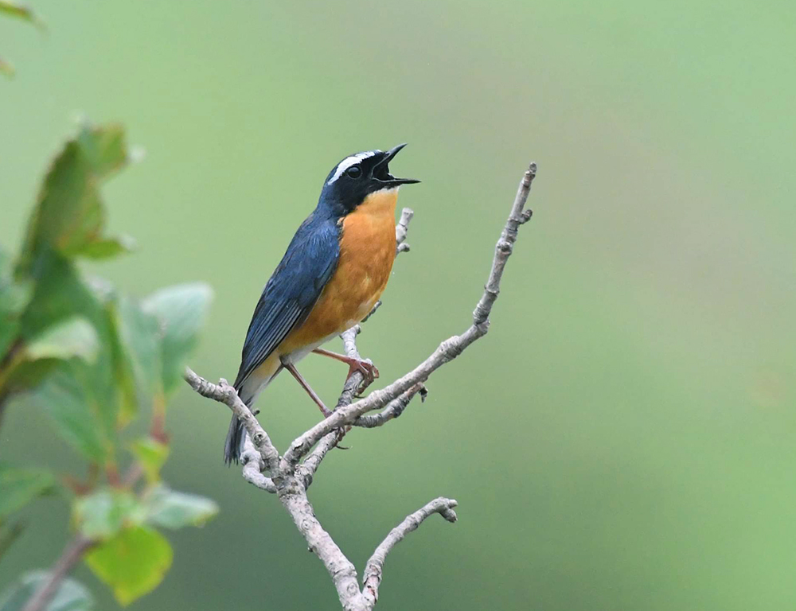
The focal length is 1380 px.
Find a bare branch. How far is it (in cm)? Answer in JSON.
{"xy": [442, 349], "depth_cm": 50.1}
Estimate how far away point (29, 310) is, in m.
0.338
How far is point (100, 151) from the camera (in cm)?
33.7
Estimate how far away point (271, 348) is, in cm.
73.9
